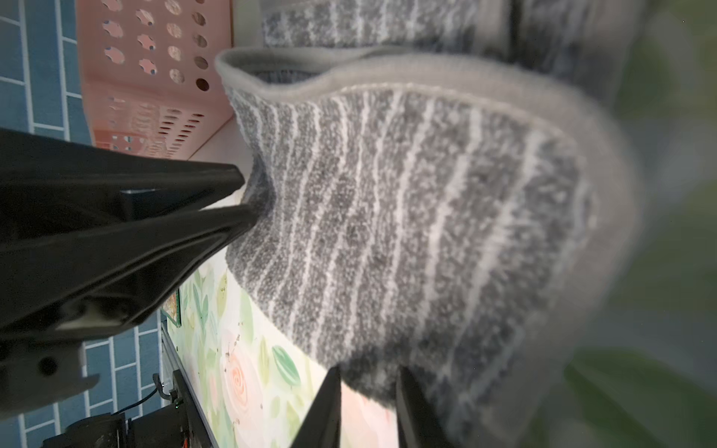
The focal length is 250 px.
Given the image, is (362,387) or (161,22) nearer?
(362,387)

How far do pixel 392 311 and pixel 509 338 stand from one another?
1.46 inches

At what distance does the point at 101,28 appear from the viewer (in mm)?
144

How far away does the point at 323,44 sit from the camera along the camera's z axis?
9.2 centimetres

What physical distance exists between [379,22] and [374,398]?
0.125 m

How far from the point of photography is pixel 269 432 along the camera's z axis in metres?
0.191

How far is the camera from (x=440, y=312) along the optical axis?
81 mm

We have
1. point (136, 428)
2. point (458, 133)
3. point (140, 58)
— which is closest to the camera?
point (458, 133)

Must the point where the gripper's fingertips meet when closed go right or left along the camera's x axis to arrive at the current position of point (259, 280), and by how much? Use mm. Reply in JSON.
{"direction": "left", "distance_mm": 54}

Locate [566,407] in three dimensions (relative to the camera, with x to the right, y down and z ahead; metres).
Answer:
(0.051, 0.041, 0.062)

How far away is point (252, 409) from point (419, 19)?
0.868ft

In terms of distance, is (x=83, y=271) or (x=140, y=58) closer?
(x=83, y=271)

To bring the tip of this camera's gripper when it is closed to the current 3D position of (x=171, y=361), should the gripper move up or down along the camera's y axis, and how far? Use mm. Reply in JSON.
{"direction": "down", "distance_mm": 197}

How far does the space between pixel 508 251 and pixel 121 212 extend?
0.142 m

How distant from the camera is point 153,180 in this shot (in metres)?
0.103

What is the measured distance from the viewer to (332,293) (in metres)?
0.107

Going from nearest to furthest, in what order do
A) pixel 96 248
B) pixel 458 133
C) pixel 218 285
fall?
pixel 458 133 → pixel 96 248 → pixel 218 285

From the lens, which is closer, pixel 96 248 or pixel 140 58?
pixel 96 248

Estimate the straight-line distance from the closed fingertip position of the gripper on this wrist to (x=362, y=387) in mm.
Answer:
12

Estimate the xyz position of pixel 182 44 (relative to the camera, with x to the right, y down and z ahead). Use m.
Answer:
(-0.121, -0.118, 0.172)

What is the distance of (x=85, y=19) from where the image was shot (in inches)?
5.50

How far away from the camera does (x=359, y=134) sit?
83mm

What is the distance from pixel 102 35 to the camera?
0.473ft

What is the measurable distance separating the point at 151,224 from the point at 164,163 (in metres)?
0.028

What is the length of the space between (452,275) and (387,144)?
42 mm

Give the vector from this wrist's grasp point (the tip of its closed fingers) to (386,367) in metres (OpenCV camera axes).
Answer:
(0.010, -0.001, 0.002)

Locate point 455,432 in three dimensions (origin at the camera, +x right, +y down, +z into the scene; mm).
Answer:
(29, 57, 76)
